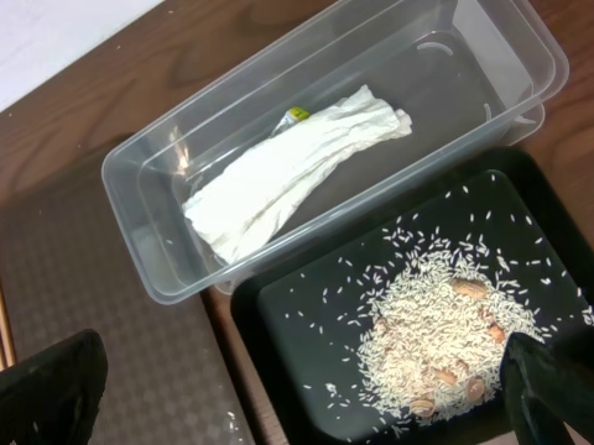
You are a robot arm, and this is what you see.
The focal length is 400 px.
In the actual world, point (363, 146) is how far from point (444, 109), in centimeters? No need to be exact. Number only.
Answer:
8
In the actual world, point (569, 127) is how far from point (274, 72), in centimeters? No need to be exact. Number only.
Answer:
25
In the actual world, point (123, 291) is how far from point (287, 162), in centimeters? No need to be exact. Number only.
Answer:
23
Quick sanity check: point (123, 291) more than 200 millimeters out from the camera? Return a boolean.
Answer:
true
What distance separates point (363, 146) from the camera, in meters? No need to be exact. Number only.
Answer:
0.35
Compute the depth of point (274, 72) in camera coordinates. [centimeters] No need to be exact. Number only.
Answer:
32
